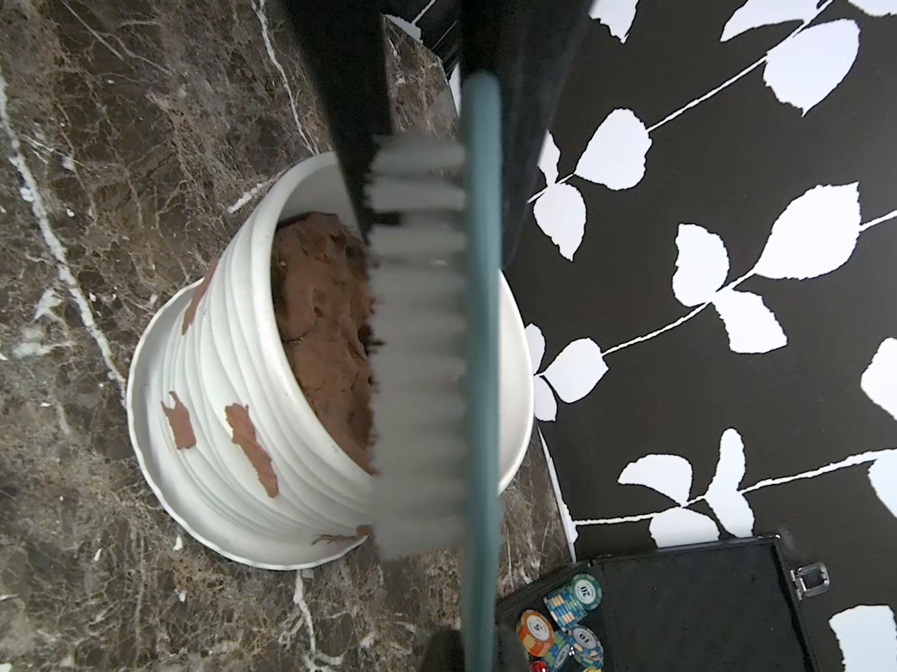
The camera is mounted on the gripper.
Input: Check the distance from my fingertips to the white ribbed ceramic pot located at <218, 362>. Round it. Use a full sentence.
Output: The straight-line distance between the gripper tips and the white ribbed ceramic pot located at <218, 362> is 17 centimetres.
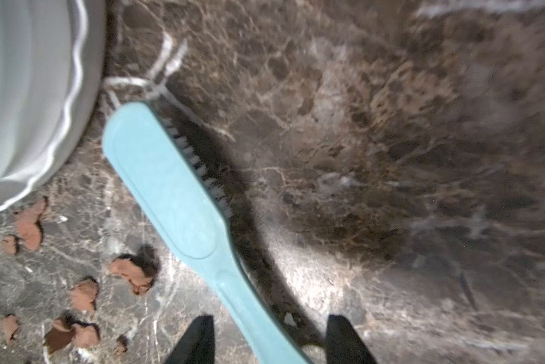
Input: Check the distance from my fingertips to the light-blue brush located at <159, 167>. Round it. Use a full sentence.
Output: The straight-line distance between the gripper tips and the light-blue brush located at <159, 167> is 8 centimetres.
